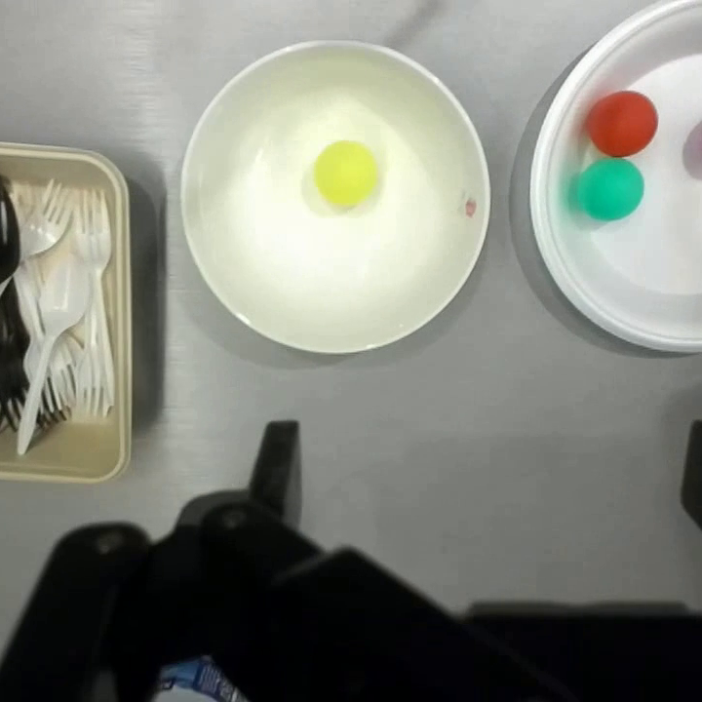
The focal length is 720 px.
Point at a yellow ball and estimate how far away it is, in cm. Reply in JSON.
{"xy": [346, 174], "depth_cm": 44.3}
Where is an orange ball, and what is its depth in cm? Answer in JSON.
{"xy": [619, 125], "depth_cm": 44.2}
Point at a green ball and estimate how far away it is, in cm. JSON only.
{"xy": [610, 181], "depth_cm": 44.9}
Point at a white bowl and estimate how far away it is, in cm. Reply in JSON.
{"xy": [333, 276], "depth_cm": 48.0}
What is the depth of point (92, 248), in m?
0.478
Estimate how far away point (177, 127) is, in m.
0.473
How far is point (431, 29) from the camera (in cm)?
45.6
